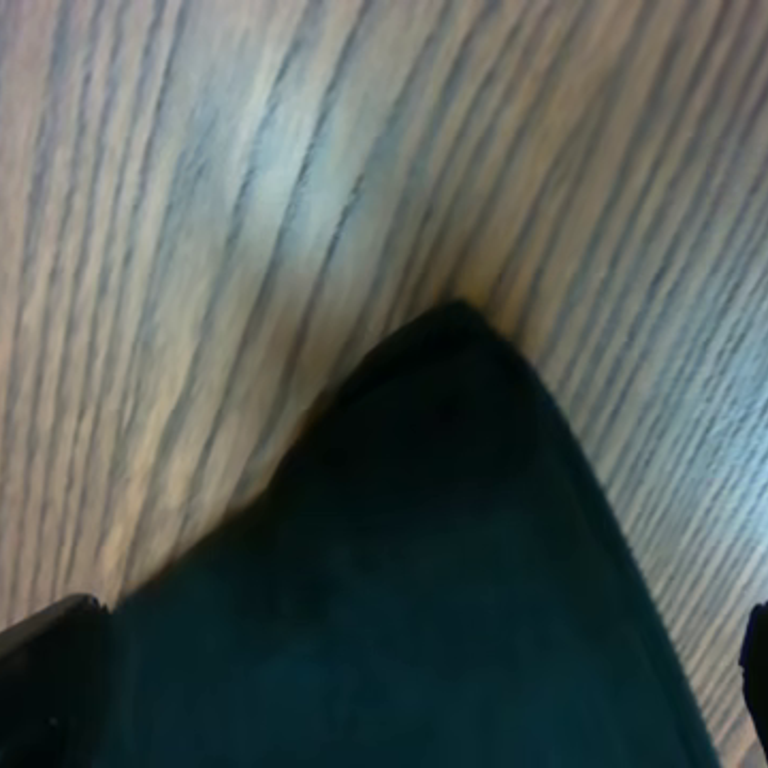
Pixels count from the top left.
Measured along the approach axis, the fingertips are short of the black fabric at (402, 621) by six centimetres.
